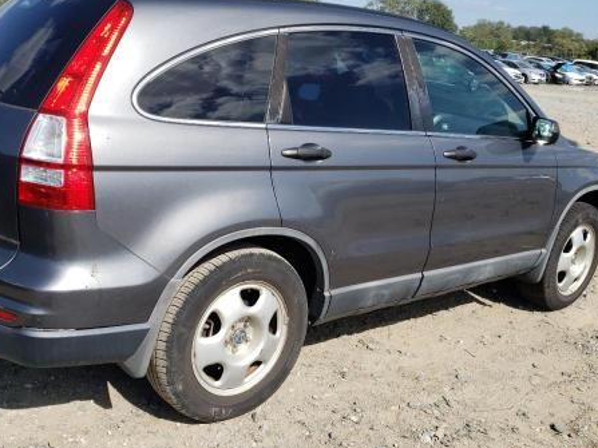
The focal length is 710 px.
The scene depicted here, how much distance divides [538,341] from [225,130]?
2.72m

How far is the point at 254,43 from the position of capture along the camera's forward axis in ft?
9.95

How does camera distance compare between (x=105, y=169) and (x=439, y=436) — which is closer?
(x=105, y=169)

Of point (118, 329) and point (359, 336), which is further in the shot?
point (359, 336)

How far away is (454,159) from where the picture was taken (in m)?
3.78

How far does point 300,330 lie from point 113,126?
4.38ft

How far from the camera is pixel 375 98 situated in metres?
3.51

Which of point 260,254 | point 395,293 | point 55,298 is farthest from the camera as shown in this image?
point 395,293

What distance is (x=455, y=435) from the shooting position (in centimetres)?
338

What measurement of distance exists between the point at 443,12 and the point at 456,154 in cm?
7693

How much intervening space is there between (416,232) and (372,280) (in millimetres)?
359

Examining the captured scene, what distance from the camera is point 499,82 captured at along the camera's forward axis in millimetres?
4216

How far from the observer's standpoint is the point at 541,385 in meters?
3.98

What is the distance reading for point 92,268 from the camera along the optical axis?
101 inches

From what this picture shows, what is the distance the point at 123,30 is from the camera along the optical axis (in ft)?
8.71

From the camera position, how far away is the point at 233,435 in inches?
124

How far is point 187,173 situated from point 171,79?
0.38 m

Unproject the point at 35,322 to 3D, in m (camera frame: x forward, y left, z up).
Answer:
(2.52, 0.95, -0.36)

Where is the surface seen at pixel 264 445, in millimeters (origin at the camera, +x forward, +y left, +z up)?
(3096, 153, -969)

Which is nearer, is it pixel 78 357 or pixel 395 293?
pixel 78 357

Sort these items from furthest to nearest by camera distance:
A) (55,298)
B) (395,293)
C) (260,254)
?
(395,293)
(260,254)
(55,298)

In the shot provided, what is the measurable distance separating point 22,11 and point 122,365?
1.61m

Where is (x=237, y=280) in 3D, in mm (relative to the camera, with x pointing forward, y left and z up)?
(2974, 261, -237)
